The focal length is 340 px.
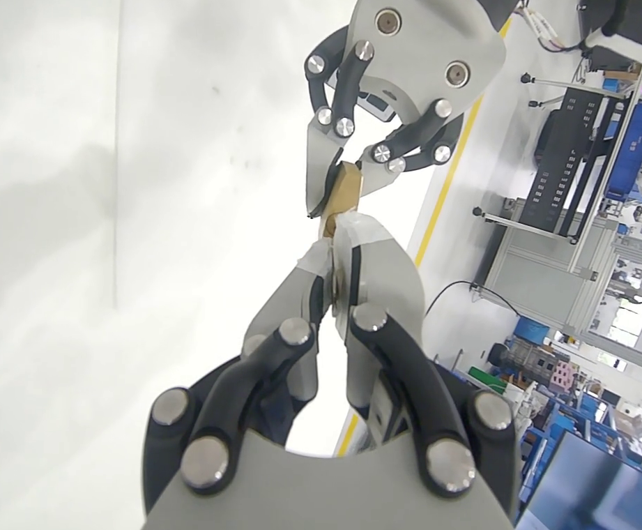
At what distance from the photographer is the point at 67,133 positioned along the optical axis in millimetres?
221

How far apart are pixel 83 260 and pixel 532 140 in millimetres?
3929

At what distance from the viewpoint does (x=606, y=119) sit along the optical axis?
2.291 m

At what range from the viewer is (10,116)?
19.6 centimetres

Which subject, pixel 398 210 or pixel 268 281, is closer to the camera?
pixel 268 281

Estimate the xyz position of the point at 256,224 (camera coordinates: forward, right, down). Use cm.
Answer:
(36.0, -6.8, -4.5)

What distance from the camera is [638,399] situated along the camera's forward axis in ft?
16.041

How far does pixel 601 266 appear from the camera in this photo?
2606mm

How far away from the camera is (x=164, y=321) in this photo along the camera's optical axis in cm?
33.2

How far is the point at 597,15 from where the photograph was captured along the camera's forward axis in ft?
10.090

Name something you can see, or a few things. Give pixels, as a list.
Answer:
- key (335, 291)

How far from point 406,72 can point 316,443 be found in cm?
63.9

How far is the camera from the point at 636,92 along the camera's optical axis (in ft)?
6.708

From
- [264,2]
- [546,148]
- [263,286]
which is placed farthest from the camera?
[546,148]

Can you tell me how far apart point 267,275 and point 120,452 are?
9.79 inches

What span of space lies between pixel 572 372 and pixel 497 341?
1.451 metres

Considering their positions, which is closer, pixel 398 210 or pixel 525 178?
pixel 398 210

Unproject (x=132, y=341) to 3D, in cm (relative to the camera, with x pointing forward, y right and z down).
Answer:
(31.9, -18.0, 7.4)
